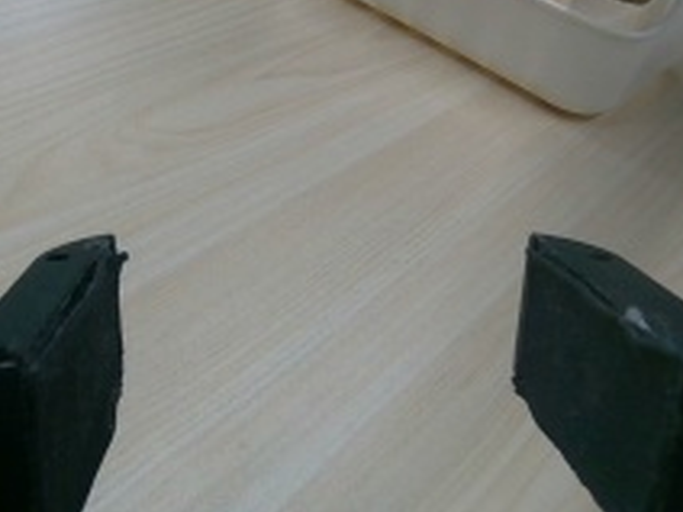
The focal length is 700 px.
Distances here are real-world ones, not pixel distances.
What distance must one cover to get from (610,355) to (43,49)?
0.979 feet

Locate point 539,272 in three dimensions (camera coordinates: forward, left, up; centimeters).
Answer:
(9.8, -2.6, -0.2)

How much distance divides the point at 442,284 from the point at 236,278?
0.243 feet

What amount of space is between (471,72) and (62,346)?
0.331 meters

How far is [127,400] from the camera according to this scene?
0.191m

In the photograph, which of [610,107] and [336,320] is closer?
[336,320]

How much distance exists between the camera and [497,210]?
0.961ft

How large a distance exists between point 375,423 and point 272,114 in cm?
15.6

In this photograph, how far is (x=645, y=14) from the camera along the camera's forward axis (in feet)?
1.079

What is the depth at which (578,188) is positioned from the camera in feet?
1.038

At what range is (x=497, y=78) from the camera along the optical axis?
372mm

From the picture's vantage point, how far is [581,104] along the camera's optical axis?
0.349m

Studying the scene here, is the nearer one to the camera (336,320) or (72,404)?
(72,404)

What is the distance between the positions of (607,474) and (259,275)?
0.165 meters

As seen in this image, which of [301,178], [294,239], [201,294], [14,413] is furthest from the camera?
[301,178]

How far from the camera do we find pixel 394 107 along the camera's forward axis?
332 mm

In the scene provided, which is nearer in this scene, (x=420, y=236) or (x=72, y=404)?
(x=72, y=404)

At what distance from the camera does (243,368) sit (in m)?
0.209

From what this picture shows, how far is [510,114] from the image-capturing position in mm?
349

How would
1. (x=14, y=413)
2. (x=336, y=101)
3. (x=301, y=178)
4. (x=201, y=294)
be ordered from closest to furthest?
(x=14, y=413) < (x=201, y=294) < (x=301, y=178) < (x=336, y=101)

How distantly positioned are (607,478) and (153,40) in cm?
30.5

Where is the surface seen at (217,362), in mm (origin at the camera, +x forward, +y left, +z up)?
(208, 38, -32)

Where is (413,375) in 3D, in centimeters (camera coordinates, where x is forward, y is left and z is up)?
(22.3, -2.2, -3.7)
